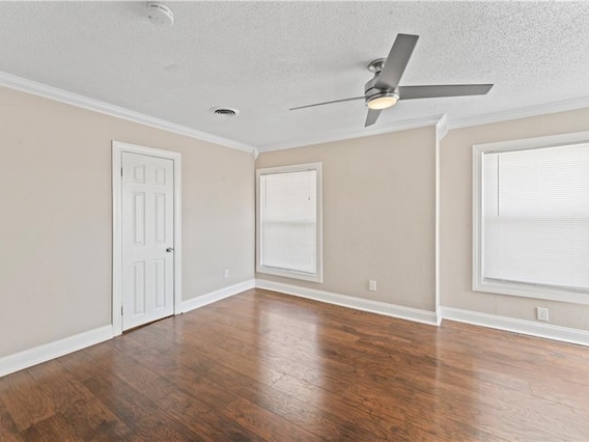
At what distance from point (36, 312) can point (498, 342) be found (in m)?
4.54

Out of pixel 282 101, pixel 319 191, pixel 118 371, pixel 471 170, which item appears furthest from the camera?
pixel 319 191

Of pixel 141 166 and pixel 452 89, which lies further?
pixel 141 166

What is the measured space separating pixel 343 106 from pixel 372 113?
0.68 metres

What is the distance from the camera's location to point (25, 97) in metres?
2.36

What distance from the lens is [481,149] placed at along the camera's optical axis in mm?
3402

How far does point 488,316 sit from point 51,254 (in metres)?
4.77

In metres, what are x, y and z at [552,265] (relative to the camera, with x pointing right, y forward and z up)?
(2.78, 3.09, -0.48)

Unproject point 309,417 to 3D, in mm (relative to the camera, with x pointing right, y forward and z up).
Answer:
(96, 1866, -1324)

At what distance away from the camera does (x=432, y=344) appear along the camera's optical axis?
2.91 metres

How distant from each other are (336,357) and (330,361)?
10 centimetres

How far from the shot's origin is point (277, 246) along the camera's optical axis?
479cm

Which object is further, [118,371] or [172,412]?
[118,371]

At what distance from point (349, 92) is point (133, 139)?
2.50 meters

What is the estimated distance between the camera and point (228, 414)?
6.17 ft

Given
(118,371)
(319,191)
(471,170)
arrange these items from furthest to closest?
(319,191) → (471,170) → (118,371)

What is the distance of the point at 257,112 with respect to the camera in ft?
10.4

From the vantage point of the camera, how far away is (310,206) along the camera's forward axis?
4.43m

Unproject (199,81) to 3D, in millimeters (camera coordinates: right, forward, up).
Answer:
(-835, 2381, 1219)

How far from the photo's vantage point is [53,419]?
5.90ft

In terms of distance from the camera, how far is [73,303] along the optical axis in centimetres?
268

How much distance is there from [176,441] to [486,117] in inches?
169
